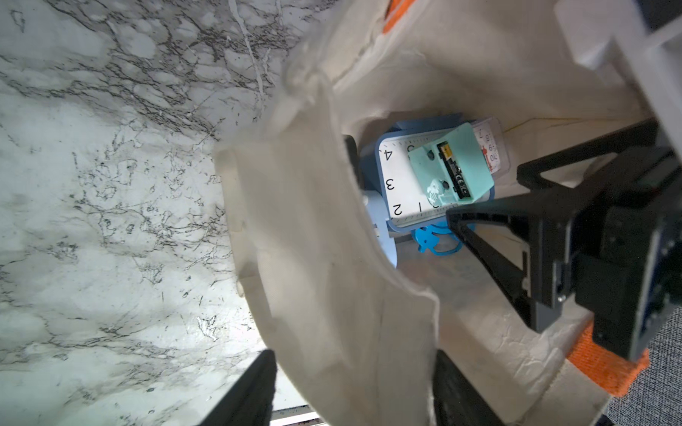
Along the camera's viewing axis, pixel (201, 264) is 10.7 in out.
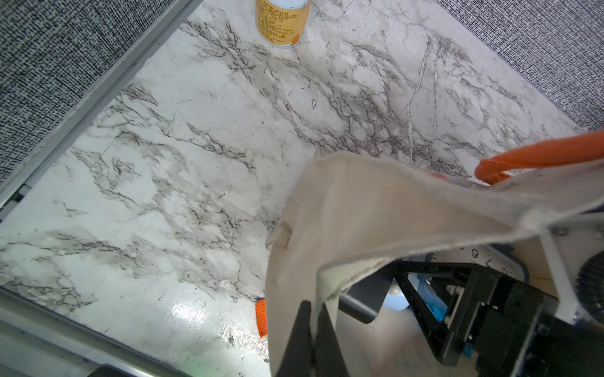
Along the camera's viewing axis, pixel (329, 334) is 2.9 in out.
